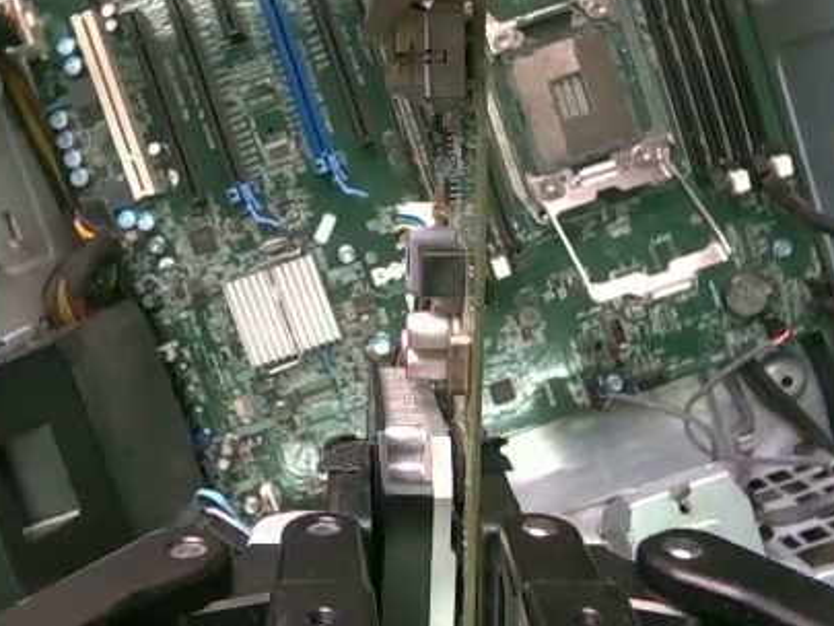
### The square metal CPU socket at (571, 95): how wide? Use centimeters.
4.8 cm

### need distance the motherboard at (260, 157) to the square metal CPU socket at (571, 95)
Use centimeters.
14.6 cm

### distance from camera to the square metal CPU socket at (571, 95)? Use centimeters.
37.5 cm

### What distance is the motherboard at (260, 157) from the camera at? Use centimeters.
37.6 cm

